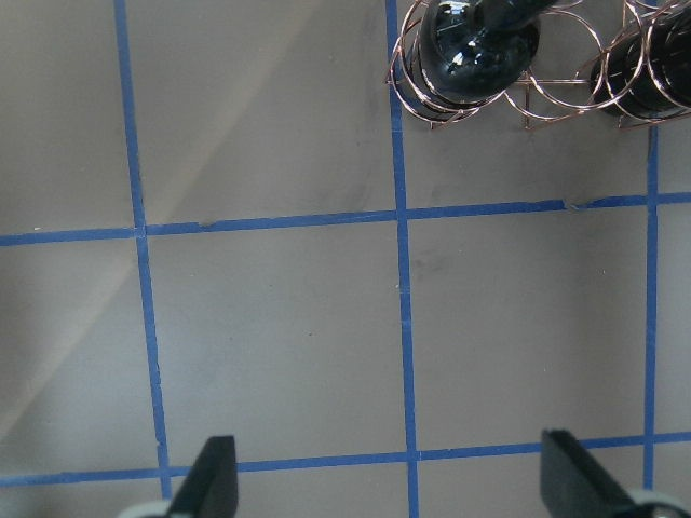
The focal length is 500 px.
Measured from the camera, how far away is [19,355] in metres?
0.476

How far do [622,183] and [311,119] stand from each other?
297mm

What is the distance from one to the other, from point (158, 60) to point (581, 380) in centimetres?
50.0

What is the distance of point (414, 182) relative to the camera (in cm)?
46.4

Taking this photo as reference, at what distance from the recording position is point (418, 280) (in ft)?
1.557

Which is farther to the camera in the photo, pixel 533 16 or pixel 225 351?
pixel 225 351

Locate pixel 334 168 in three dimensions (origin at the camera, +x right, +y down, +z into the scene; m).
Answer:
(-0.017, -0.080, 0.461)

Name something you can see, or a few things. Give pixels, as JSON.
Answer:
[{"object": "basket", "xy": [540, 97]}]

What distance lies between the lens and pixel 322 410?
48.8cm

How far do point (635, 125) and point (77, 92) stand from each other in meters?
0.509

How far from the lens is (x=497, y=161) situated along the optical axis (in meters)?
0.463

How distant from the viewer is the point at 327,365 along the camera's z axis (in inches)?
19.00

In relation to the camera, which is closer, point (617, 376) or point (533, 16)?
point (533, 16)

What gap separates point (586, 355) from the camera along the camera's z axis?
1.594 ft

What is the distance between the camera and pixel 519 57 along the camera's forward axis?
11.37 inches

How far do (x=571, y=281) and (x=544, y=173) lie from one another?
0.107 metres

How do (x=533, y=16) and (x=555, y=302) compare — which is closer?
(x=533, y=16)

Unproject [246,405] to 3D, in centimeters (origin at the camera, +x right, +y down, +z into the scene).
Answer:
(-10.3, 14.6, 48.6)
